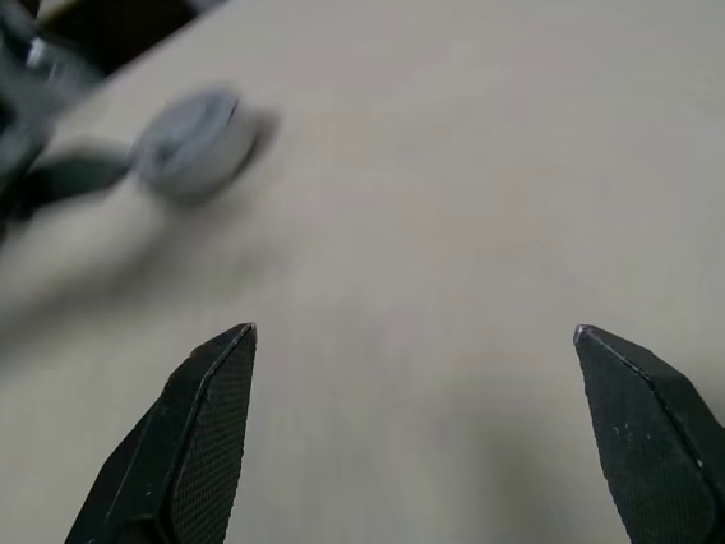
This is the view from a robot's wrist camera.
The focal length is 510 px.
### I need to know if pixel 215,369 is closer than 120 mm to the camera.
Yes.

### Is pixel 224,383 more remote from the camera than pixel 224,277?
No.

### What's the depth of pixel 235,351 in this frame?
91 mm.

### Identify the one closer to the camera: pixel 245,266 or pixel 220,396.
Pixel 220,396.

### Please compute the straight-line distance between pixel 235,351 and pixel 224,383.
9 mm.

### Range to pixel 128,294?
289 mm.

